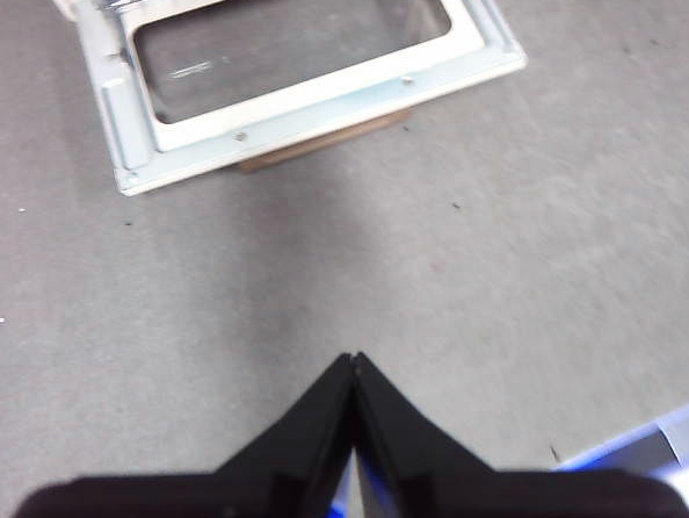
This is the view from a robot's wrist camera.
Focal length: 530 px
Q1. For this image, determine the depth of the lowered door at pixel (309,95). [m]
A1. ~0.366 m

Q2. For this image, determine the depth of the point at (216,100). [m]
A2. ~0.413 m

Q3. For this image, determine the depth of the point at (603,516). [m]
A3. ~0.051 m

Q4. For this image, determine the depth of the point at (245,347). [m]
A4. ~0.356 m

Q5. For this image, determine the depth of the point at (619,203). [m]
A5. ~0.381 m

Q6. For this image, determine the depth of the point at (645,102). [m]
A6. ~0.404 m

